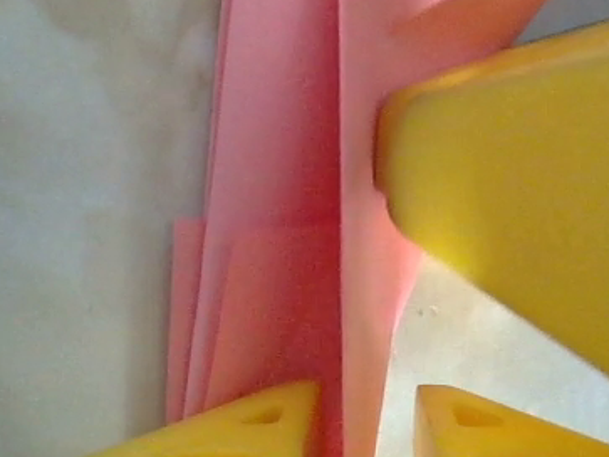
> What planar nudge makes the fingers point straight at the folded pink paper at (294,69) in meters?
Left by 0.010 m / up by 0.046 m.
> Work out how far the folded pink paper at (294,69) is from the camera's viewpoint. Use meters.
0.089 m.
